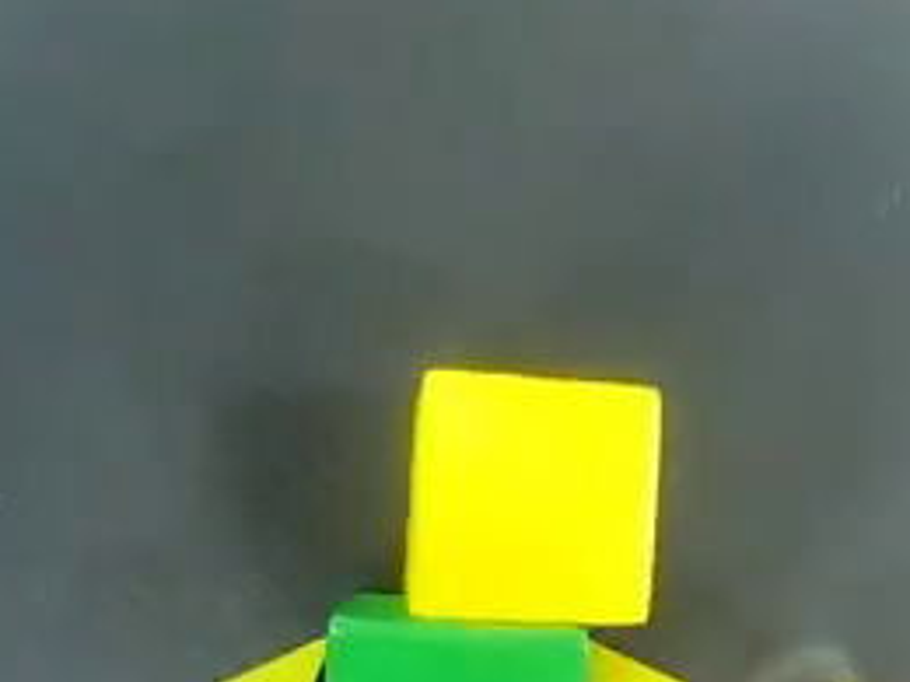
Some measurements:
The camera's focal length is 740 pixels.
[INFO] depth of the yellow cube near [533, 466]: 0.09 m
[INFO] the yellow cube near [533, 466] physical width: 0.03 m
